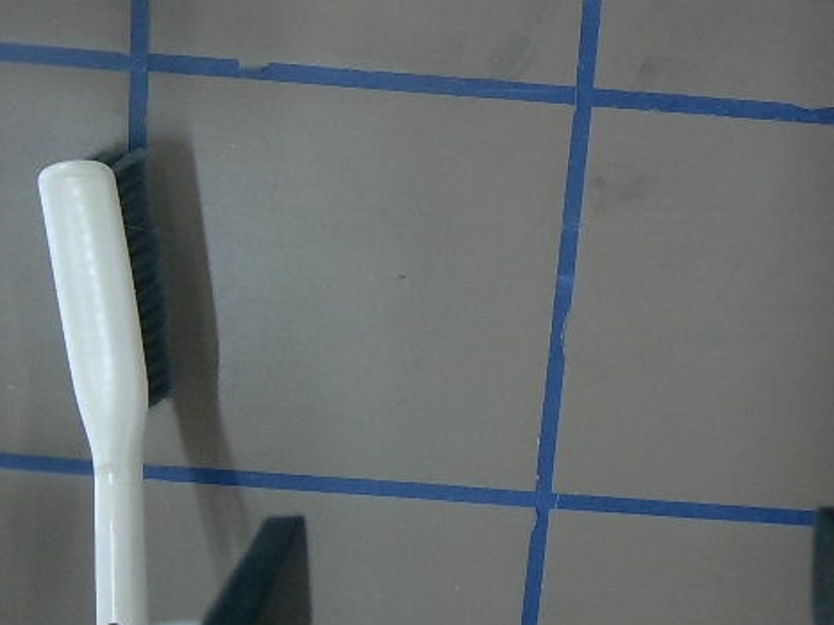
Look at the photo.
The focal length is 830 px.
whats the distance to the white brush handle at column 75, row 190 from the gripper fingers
Approximately 34 centimetres.
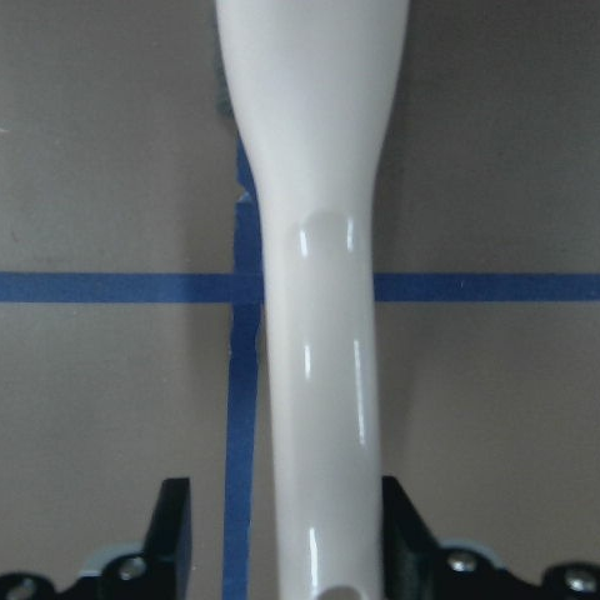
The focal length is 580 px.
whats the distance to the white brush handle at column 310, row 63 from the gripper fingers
Approximately 12 centimetres.
